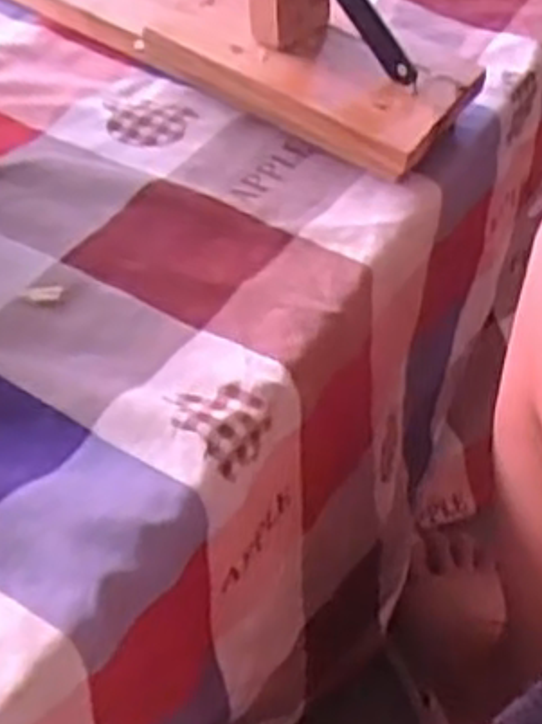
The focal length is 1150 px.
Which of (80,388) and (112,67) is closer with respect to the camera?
(80,388)

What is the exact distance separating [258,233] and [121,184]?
0.075 m

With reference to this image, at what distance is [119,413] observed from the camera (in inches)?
17.97

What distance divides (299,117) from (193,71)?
6.7 cm

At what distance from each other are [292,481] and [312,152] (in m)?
0.172

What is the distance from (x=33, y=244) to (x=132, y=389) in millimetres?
108

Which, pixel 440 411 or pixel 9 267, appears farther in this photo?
pixel 440 411

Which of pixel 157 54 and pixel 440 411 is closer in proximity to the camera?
pixel 157 54

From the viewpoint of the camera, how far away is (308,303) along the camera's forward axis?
0.505m

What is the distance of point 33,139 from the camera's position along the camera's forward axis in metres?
0.598

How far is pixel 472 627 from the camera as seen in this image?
0.726 m

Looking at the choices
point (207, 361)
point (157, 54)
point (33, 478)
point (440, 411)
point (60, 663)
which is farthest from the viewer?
point (440, 411)

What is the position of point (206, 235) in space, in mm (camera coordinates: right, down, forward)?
(-30, -59, 539)

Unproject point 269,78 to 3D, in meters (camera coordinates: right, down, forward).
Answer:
(-0.001, -0.142, 0.574)

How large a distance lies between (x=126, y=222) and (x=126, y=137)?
7.0 centimetres

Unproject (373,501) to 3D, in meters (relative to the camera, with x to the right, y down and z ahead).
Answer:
(0.057, 0.077, 0.633)

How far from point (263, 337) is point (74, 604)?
14.5 centimetres

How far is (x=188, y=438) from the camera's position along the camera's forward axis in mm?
452

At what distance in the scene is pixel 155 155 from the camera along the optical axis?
0.581 m

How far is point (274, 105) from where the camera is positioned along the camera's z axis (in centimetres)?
57.6

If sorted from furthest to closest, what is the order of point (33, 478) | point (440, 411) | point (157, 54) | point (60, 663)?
point (440, 411) → point (157, 54) → point (33, 478) → point (60, 663)

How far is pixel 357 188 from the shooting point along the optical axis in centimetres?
56.8

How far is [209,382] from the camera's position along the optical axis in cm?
47.5
